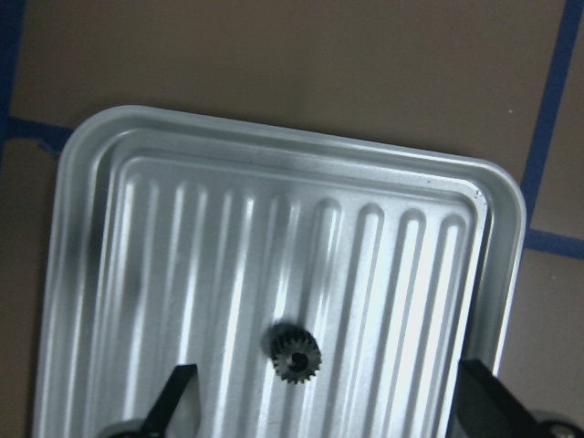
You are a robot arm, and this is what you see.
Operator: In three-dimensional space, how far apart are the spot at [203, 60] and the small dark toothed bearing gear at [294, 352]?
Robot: About 13.1 centimetres
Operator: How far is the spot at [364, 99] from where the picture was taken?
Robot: About 19.0 centimetres
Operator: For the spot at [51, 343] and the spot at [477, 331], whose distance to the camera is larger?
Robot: The spot at [477, 331]
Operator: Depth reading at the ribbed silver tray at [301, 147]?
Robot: About 18.2 centimetres
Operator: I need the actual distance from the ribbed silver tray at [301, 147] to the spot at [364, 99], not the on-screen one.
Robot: About 3.7 centimetres
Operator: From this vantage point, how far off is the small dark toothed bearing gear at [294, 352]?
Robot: About 18.5 centimetres
